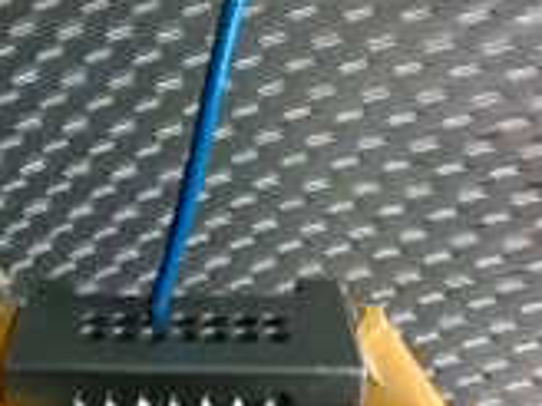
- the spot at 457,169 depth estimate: 39.5 cm
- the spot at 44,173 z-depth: 41.4 cm
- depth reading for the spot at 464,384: 44.3 cm
